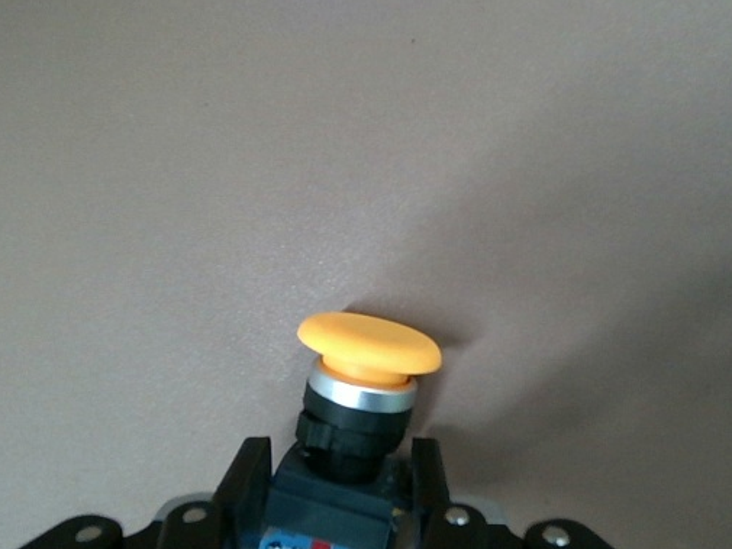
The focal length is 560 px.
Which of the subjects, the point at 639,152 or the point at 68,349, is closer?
the point at 639,152

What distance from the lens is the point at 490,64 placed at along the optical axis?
0.165m

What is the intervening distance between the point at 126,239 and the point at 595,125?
0.506 ft

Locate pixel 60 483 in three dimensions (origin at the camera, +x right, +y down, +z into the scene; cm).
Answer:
(-10.7, 7.3, 19.9)

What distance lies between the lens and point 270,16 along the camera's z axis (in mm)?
180

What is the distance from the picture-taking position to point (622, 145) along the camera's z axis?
0.157 meters

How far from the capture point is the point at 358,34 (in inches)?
6.83

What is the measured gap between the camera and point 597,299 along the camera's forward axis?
0.159 metres

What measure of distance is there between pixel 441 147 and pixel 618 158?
0.051 m

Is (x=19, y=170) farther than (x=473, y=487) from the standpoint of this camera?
Yes

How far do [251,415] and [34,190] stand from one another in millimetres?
112

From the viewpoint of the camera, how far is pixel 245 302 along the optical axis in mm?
183

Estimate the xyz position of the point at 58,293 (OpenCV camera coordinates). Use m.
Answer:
(-0.108, 0.006, 0.199)

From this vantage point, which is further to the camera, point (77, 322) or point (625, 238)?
point (77, 322)

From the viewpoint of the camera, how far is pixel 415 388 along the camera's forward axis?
0.148 meters

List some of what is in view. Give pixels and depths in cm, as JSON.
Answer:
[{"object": "yellow-orange button", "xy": [352, 403], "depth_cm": 14.0}]

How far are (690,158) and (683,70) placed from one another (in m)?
0.025

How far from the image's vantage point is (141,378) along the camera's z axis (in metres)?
0.192
